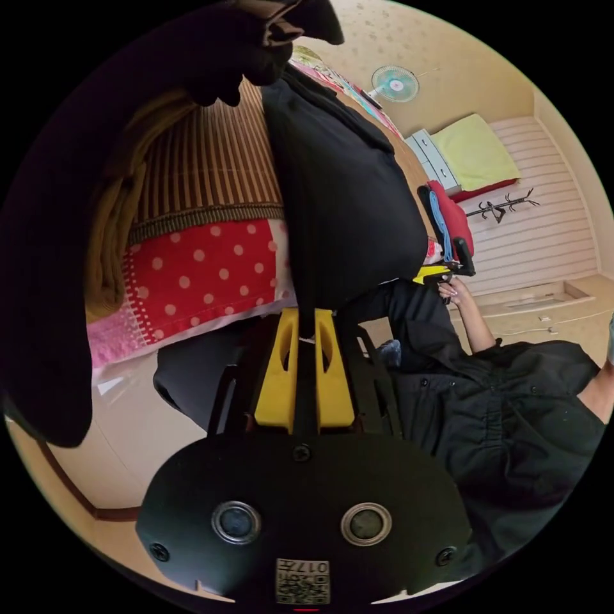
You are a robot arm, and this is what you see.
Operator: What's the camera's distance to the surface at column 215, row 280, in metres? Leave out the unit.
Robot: 0.128
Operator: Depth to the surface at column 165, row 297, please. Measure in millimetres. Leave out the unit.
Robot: 105
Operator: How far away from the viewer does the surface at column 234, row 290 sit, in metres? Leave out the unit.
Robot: 0.141
